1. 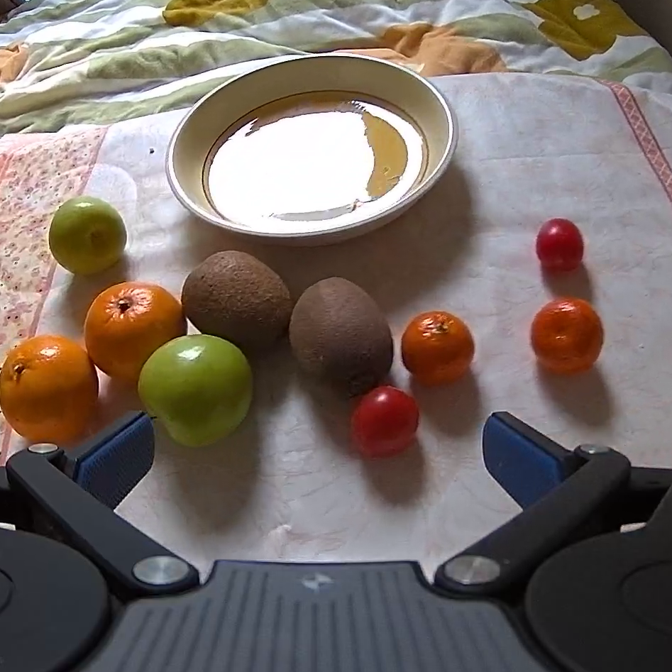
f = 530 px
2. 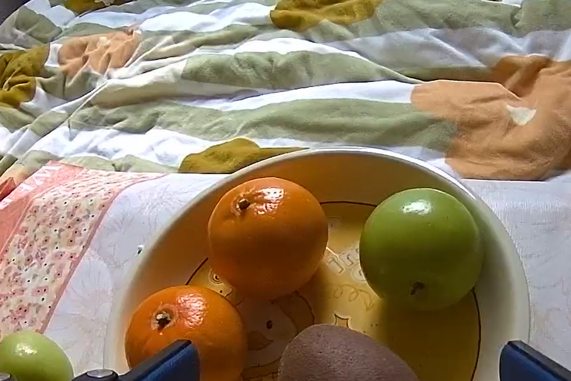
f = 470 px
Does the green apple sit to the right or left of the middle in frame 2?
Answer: right
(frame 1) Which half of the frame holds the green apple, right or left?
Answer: left
